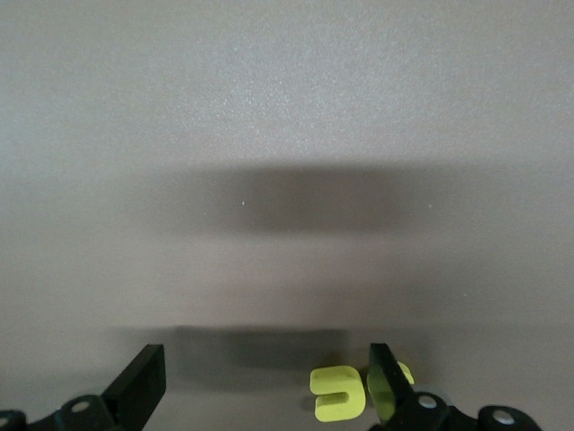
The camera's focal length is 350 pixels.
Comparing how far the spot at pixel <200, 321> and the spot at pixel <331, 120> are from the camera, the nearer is the spot at pixel <331, 120>.
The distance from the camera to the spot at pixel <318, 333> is 15.9 centimeters.
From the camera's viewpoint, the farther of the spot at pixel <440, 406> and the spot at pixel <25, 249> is the spot at pixel <25, 249>.
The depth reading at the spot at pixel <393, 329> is 15.6 centimeters.
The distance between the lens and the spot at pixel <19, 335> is 17.1 centimeters.
